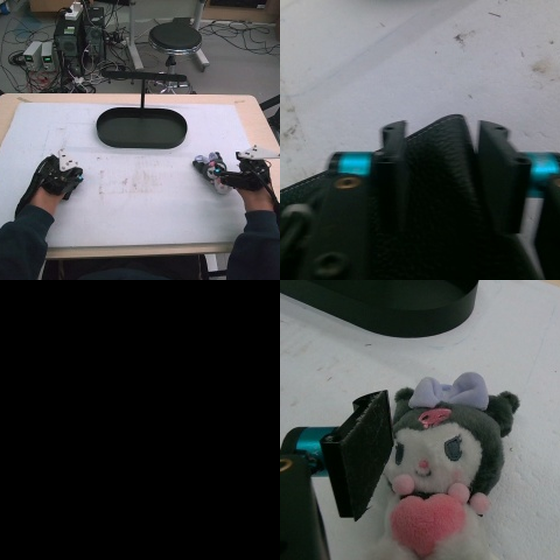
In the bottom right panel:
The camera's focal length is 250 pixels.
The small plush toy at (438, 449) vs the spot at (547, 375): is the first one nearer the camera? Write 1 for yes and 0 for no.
1
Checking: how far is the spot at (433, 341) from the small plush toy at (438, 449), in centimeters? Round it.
around 15cm
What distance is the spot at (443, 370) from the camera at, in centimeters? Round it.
around 22cm
